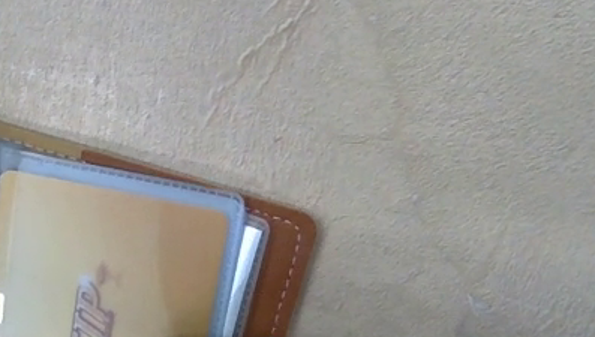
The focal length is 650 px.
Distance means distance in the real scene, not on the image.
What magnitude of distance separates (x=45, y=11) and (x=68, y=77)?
1.6 cm

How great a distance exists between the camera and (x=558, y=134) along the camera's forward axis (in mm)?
149

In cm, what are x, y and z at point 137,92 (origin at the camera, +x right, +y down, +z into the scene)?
(-3.8, -1.8, 15.2)

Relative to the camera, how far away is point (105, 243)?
0.477 ft

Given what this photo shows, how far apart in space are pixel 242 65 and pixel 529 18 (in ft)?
0.206

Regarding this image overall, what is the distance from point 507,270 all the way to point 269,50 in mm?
73

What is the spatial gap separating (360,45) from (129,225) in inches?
2.59

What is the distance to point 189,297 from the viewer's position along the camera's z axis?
14.8cm

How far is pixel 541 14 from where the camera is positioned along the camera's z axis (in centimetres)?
14.8

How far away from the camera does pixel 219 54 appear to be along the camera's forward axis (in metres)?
0.151

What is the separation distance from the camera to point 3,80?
6.05 inches

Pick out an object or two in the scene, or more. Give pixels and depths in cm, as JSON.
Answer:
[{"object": "card holder", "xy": [287, 250], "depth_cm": 15.2}, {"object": "table", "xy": [556, 78], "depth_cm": 14.8}]

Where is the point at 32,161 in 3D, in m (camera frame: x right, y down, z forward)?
(-0.062, -0.002, 0.146)

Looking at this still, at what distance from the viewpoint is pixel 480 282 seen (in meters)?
0.152

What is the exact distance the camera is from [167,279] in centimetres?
14.7
